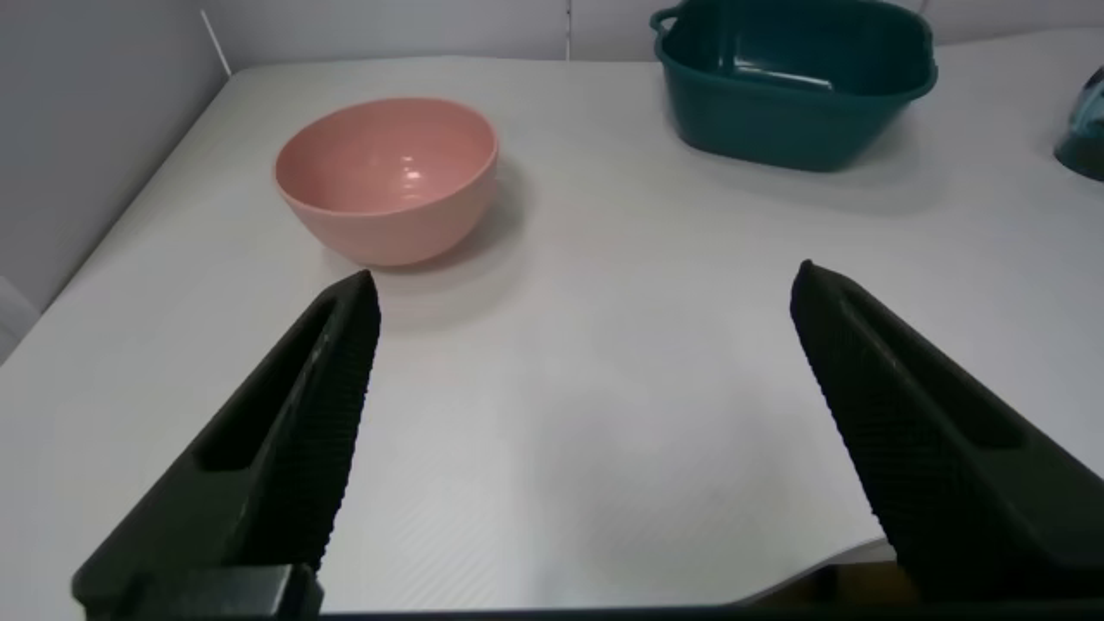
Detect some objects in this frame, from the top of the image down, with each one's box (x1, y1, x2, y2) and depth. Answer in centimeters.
1. teal plastic basin: [650, 0, 937, 171]; 54.6 cm
2. pink bowl: [274, 98, 499, 266]; 43.8 cm

